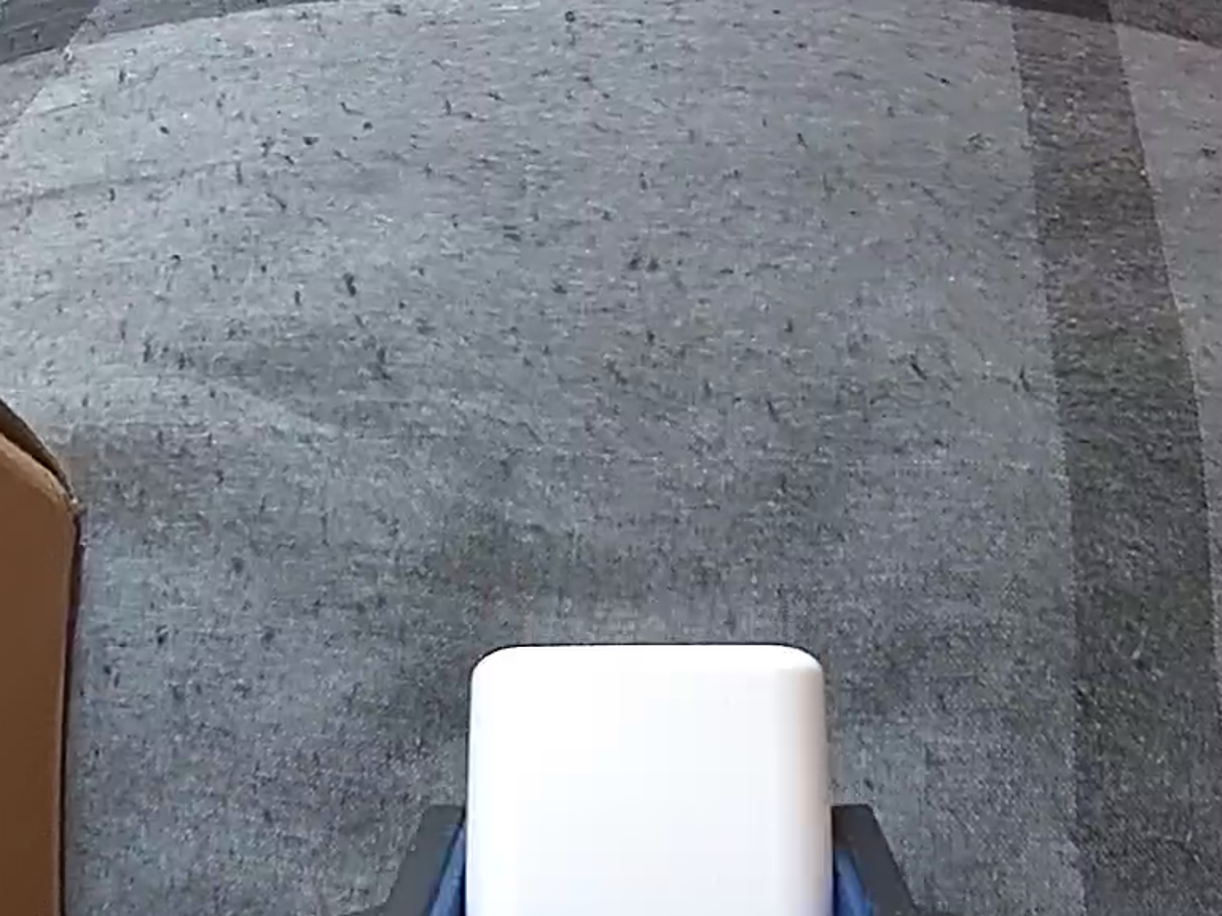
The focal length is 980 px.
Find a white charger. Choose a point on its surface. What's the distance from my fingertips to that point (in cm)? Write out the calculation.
Where the fingertips would meet: pixel (659, 851), depth ≈ 12.9 cm
White charger: pixel (647, 794), depth ≈ 10.1 cm
Ahead = object depth - fingertip depth = 10.1 - 12.9 = -2.8 cm
Right of the fingertips ≈ -0.2 cm
Down from the fingertips ≈ -1.4 cm
Distance = √(ahead² + right² + down²) = √((-2.8)² + (-0.2)² + (-1.4)²) = 3.1 cm
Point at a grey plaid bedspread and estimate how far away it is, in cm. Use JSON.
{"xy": [921, 125], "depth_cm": 18.9}
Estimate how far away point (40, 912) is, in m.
0.134
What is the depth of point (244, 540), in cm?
16.4
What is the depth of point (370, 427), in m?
0.170
